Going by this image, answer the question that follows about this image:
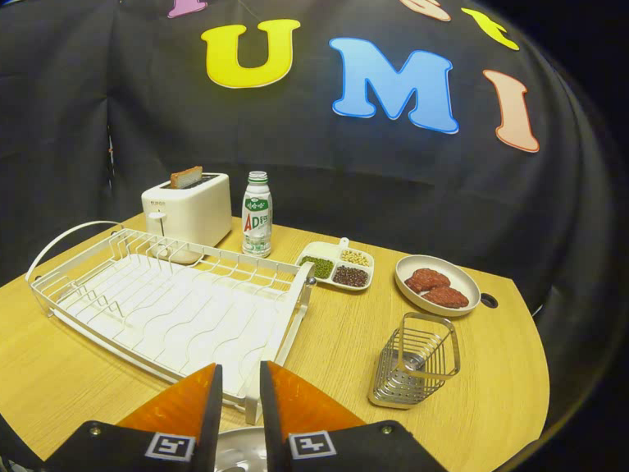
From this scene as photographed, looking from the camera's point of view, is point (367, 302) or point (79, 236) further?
point (79, 236)

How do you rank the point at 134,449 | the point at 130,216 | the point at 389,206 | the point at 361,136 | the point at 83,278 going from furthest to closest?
1. the point at 130,216
2. the point at 389,206
3. the point at 361,136
4. the point at 83,278
5. the point at 134,449

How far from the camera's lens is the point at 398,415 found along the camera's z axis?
0.820ft

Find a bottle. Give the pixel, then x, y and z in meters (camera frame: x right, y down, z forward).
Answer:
(256,213), at (-0.113, -0.051, 0.519)

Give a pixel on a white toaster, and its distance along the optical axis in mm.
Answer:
[189,209], 453 mm

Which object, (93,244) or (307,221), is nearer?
(93,244)

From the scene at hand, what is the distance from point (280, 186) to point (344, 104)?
33.6cm

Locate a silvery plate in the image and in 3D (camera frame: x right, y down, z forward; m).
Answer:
(228, 450), at (-0.058, 0.210, 0.151)

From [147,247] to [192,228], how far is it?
14.1cm

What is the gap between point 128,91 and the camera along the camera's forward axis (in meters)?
0.67

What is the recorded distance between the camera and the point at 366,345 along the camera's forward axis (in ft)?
1.21

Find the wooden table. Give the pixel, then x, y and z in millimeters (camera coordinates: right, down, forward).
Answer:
[41, 364], at (-370, 206, 181)

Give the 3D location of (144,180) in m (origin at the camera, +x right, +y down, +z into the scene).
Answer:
(-0.602, -0.254, 0.825)

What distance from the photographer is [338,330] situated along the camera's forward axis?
1.298 feet

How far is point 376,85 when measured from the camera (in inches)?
24.14

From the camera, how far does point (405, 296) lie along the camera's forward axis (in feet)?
1.68

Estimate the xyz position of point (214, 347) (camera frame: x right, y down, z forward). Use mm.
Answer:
(-125, 168, 306)

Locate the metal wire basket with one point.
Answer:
[416, 360]

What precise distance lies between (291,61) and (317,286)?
68.4 cm

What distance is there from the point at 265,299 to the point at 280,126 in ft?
1.80

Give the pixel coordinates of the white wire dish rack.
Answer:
[171, 308]

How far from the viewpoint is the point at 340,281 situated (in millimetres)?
503

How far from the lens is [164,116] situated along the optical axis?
71.4cm
